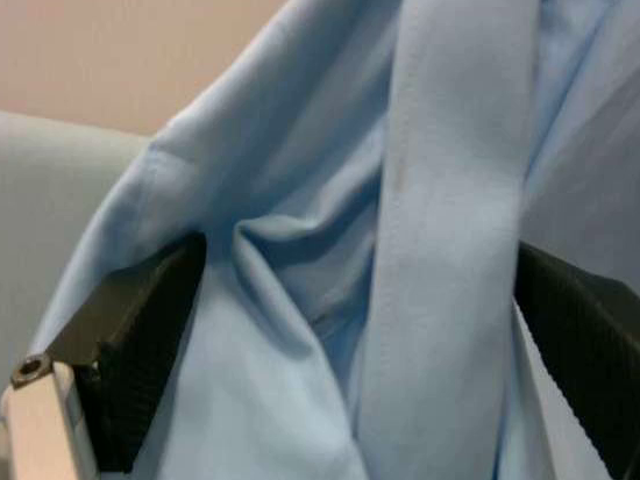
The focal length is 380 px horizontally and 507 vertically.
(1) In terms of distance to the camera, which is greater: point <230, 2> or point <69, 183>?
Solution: point <230, 2>
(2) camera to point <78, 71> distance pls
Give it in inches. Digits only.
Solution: 21
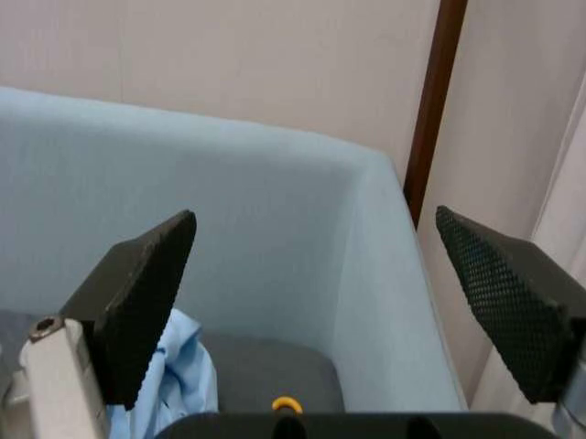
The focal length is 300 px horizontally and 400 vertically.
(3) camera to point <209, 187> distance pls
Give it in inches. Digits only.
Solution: 25
